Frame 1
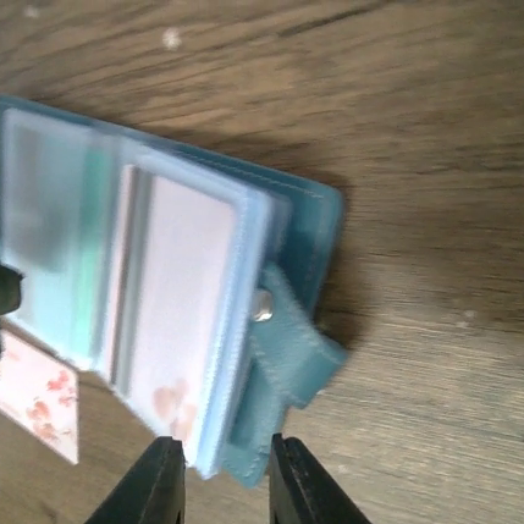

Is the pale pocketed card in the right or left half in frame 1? left
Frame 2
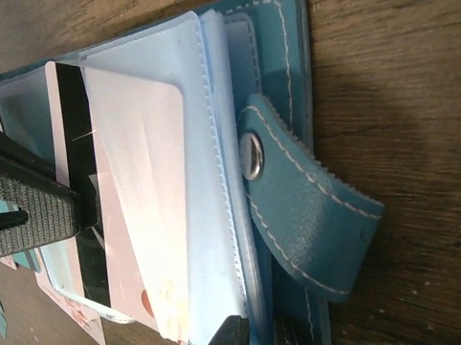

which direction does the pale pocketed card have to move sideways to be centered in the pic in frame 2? right
